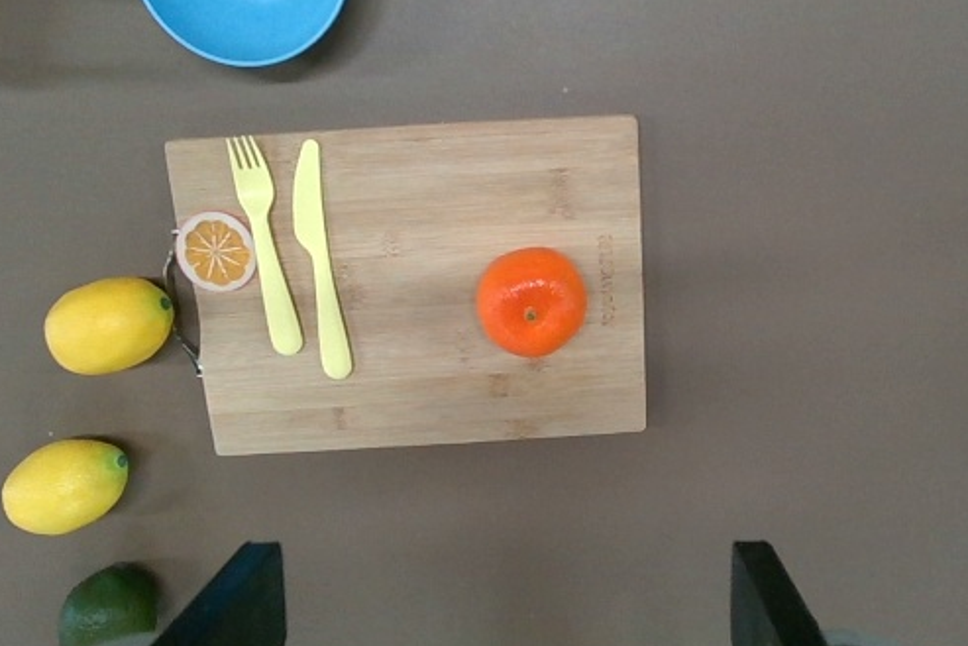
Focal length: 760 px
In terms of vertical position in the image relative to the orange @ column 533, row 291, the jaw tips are further down.
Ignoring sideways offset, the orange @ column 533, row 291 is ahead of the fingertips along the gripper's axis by 13.3 in.
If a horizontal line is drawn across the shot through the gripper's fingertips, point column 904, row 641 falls below it.
